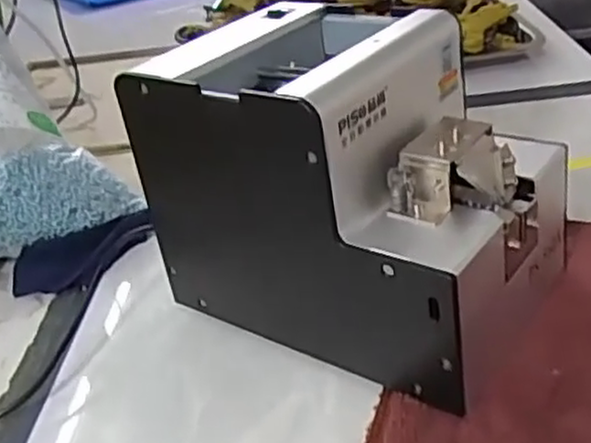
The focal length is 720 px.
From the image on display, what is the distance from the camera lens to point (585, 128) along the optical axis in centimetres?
55.7

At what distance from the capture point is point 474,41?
2.126 feet

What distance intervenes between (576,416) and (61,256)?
1.039 feet

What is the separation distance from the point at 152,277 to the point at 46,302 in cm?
6.5

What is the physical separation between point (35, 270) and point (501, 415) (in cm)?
29.6

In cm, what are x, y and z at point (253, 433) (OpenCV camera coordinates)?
(-1.9, 9.8, 34.0)

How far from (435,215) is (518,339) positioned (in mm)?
77

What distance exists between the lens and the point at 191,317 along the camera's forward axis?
16.09 inches

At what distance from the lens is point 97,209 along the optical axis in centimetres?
48.3

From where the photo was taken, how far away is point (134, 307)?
433 mm

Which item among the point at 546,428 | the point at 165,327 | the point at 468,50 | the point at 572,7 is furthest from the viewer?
the point at 572,7

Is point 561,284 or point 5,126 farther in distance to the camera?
point 5,126

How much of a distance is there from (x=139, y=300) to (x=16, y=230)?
94 mm

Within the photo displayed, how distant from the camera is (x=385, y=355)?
0.33 metres

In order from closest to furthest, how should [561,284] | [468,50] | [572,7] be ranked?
1. [561,284]
2. [468,50]
3. [572,7]

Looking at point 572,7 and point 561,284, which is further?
point 572,7

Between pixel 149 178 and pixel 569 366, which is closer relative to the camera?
pixel 569 366

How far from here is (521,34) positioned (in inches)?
27.01

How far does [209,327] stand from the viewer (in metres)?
0.40

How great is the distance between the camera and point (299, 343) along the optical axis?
36.1 centimetres

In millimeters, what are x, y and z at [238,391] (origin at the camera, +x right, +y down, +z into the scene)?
(-28, 83, 361)

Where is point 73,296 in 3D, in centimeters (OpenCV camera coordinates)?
(-13.5, 4.5, 45.0)

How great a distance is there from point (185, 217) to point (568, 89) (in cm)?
38.2
